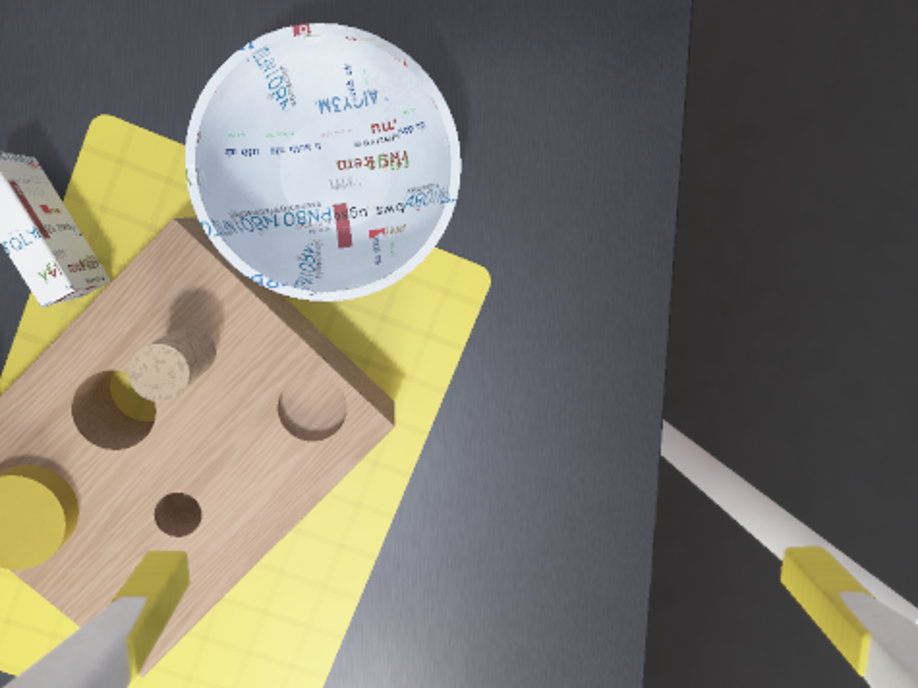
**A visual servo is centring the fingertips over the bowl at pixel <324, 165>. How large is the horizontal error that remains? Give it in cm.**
10

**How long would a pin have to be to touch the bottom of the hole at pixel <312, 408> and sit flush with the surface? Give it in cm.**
1

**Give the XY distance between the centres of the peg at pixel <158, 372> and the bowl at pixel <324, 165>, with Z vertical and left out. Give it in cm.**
13

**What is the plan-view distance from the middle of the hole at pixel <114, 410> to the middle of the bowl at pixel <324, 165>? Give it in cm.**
18

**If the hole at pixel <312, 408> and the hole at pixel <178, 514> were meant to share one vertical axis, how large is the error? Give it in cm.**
10

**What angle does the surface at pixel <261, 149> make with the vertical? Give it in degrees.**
46

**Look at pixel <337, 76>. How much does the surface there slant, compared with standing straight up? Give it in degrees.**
34

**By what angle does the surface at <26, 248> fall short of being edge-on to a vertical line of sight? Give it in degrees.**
90

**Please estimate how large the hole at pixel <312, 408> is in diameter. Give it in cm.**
4

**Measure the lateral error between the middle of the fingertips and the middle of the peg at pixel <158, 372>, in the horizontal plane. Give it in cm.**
13

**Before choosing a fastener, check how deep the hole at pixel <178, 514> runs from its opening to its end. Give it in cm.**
3

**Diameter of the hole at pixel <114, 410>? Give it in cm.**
5

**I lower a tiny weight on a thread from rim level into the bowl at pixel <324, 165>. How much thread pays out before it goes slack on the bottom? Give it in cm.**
7

